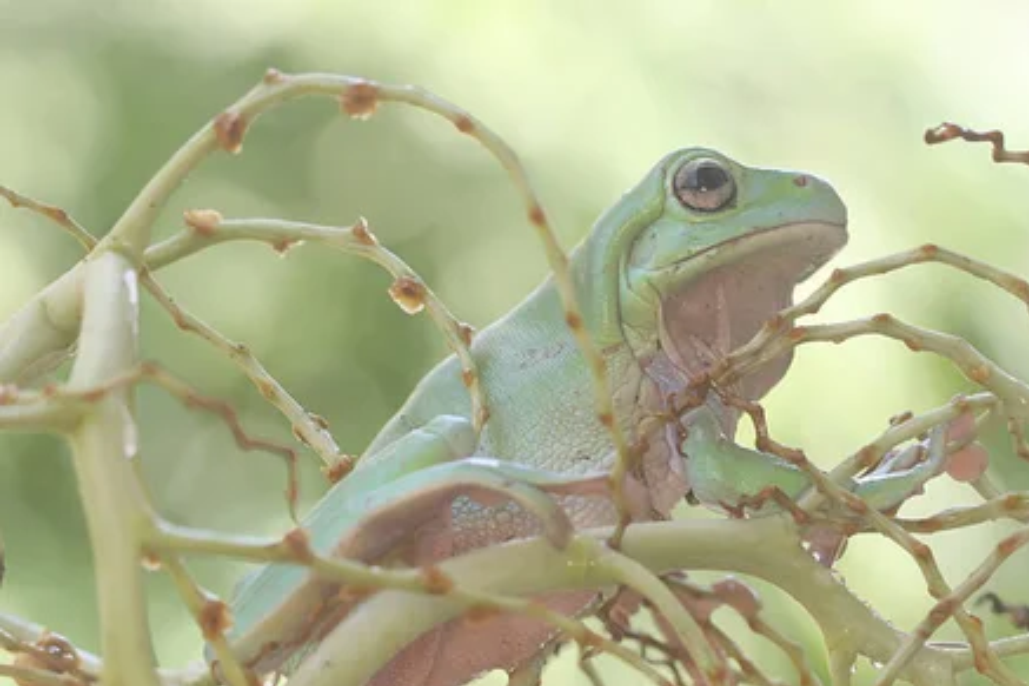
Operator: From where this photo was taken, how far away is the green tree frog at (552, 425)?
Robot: The depth is 29.8 cm.
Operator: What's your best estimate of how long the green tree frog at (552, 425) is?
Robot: 8.0 cm.
